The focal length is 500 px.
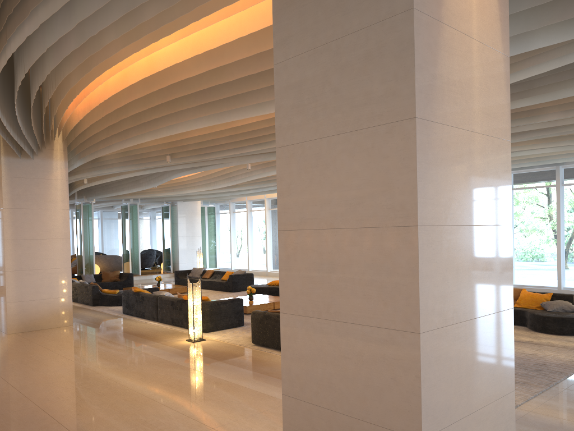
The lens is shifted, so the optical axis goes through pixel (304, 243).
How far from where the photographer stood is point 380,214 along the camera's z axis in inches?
121

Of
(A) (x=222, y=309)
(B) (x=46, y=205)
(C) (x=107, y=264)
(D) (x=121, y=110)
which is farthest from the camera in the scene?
(C) (x=107, y=264)

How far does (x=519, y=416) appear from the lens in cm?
491

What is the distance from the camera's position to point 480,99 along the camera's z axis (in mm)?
3398

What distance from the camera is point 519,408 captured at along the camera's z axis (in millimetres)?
5121

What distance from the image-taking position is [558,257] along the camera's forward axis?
43.8ft

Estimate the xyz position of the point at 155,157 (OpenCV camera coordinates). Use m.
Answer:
(-3.37, -1.95, 11.26)

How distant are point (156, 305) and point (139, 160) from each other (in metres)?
3.42

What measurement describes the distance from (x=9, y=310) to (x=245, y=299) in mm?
5126

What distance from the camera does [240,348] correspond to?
26.8 feet

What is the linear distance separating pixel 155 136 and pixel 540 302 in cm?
766

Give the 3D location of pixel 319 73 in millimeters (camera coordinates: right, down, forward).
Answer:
(107, -1172, 3410)

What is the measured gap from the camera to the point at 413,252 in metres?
2.91

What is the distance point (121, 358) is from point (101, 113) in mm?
3955

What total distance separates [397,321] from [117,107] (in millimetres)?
6255

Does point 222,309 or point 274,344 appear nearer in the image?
point 274,344

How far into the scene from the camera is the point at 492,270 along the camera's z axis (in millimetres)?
3512

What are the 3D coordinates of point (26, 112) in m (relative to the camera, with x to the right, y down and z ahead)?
(-4.75, -2.25, 8.50)

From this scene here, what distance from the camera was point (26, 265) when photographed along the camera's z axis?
10104 millimetres

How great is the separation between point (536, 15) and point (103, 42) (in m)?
4.06

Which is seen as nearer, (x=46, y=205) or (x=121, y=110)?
(x=121, y=110)

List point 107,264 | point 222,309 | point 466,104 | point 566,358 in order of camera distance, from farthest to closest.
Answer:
1. point 107,264
2. point 222,309
3. point 566,358
4. point 466,104
